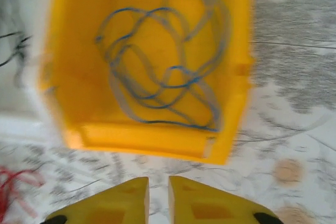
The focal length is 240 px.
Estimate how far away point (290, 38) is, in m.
0.20
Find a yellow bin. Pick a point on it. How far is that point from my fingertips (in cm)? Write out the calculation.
Where the fingertips would meet: pixel (158, 187), depth: about 9.3 cm
Yellow bin: pixel (142, 136), depth: about 16.6 cm
Forward = object depth - fingertip depth = 16.6 - 9.3 = 7.3 cm
Right of the fingertips: about -1.0 cm
Down from the fingertips: about -0.8 cm
Straight-line distance = sqrt(forward^2 + right^2 + down^2) = sqrt(7.3^2 + (-1.0)^2 + (-0.8)^2) = 7.4 cm
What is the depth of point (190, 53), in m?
0.21
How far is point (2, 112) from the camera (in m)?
0.23
